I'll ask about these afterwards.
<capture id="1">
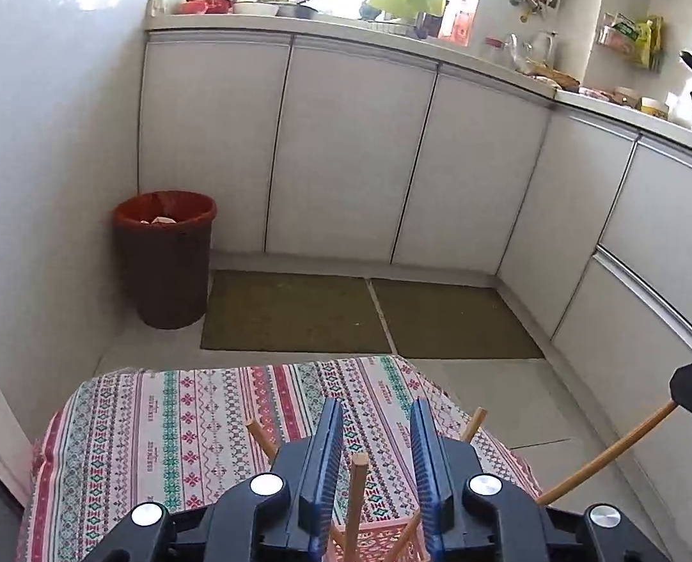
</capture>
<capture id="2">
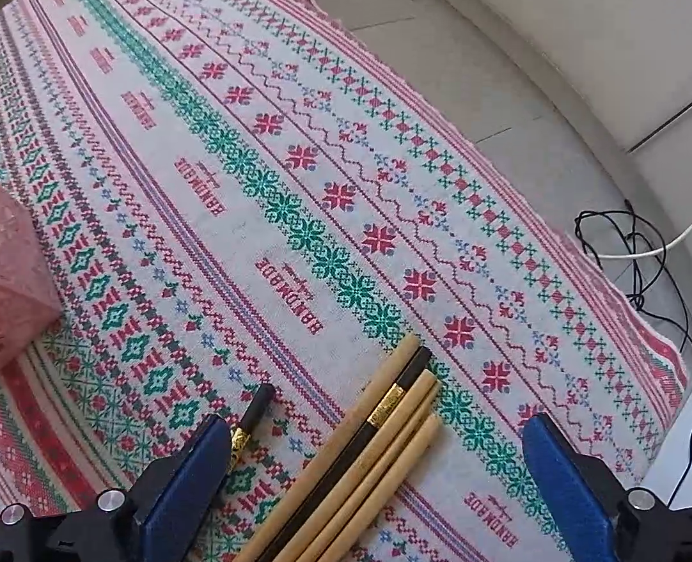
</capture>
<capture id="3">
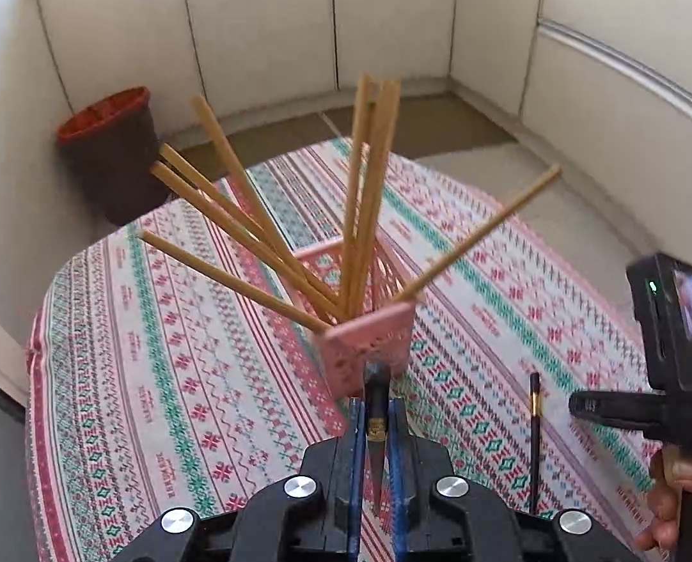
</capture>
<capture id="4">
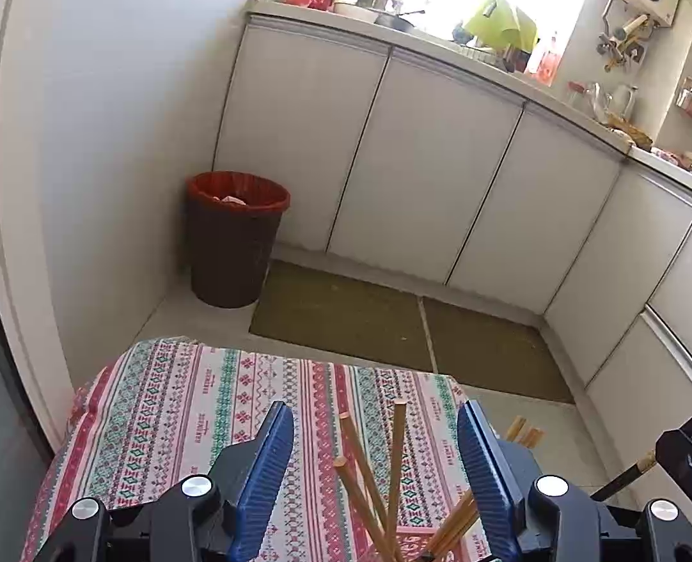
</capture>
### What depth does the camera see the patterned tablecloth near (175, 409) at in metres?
0.418 m

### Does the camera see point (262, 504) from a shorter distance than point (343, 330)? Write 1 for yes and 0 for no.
1

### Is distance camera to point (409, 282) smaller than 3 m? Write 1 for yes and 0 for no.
1

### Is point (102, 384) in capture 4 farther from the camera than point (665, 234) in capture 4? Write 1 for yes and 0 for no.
0

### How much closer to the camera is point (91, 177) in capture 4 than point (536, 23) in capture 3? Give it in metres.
0.262 m

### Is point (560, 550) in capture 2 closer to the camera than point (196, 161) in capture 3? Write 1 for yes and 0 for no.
1

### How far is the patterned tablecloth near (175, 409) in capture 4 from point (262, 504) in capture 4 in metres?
0.395 m

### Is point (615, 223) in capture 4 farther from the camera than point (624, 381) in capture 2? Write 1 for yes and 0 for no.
1

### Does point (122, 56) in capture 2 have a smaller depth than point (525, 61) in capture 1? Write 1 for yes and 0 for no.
1

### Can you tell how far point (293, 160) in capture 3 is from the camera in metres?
0.521 m

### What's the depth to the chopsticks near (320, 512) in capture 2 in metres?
0.141 m

